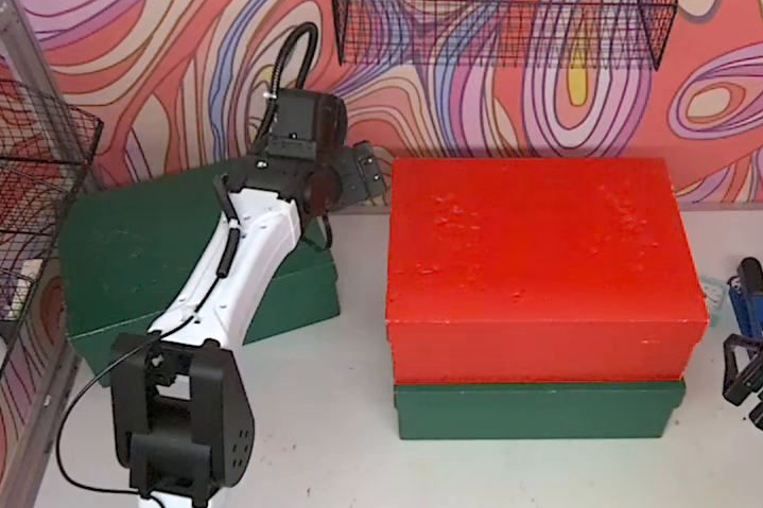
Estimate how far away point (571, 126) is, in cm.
115.9
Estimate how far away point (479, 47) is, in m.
1.07
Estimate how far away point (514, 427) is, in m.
0.96
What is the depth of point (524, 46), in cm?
105.9
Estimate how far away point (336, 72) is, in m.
1.08
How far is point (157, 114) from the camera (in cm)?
112.5
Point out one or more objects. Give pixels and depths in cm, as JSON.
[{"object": "red shoebox", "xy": [493, 276], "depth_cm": 83.0}, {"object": "blue black stapler", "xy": [748, 294], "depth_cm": 107.6}, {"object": "teal square clock", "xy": [717, 304], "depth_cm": 107.9}]
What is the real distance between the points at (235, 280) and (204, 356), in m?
0.08
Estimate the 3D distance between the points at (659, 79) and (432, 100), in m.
0.32
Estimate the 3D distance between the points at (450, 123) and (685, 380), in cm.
50.9
